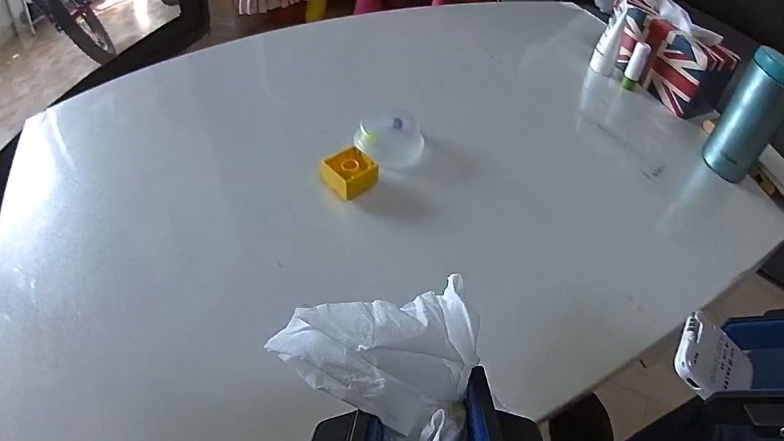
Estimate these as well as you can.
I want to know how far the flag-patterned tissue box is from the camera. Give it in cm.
Approx. 45.4 cm

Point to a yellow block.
[350, 173]

